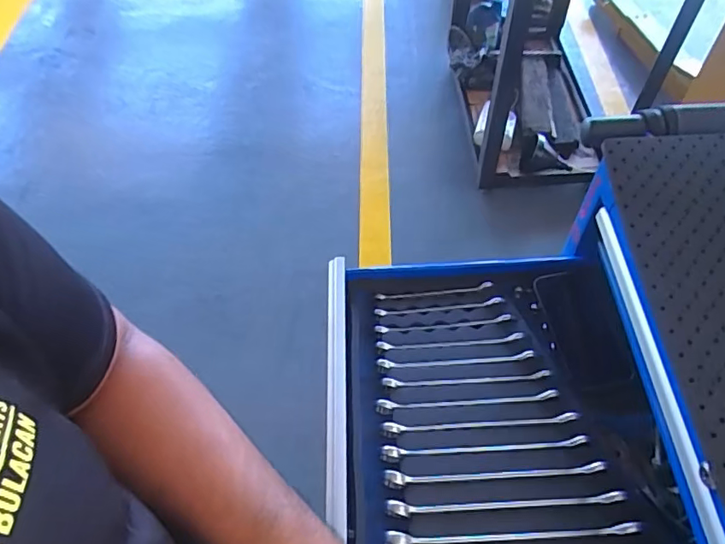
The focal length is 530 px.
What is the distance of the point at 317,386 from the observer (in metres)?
1.637

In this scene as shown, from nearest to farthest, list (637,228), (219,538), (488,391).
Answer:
1. (219,538)
2. (637,228)
3. (488,391)

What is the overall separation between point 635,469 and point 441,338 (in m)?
0.257

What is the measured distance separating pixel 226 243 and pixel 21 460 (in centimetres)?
166.4

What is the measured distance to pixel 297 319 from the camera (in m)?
1.683

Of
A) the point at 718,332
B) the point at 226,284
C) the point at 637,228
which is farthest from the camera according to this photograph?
the point at 226,284

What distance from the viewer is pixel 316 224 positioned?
1.896 meters

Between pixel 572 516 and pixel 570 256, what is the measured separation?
0.325m

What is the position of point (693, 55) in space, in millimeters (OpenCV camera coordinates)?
(1441, -943, 2235)

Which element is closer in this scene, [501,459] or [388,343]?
[501,459]

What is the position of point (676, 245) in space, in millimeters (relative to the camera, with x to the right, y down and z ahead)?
(313, -27, 512)

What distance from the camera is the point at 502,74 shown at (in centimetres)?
205.7

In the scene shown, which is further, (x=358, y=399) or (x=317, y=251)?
(x=317, y=251)

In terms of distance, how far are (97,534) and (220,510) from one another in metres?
0.135

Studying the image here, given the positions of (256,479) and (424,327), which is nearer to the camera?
(256,479)

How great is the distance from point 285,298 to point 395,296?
1.072 meters

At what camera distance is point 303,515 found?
0.365 meters

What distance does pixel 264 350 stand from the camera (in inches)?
66.56

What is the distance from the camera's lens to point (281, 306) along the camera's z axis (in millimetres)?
1703

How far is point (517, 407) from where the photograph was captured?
58.6 centimetres

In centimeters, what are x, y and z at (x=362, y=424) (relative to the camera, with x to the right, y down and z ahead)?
(0.0, 17.0, 58.9)

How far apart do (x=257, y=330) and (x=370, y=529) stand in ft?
4.048

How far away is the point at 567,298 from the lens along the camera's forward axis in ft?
2.217
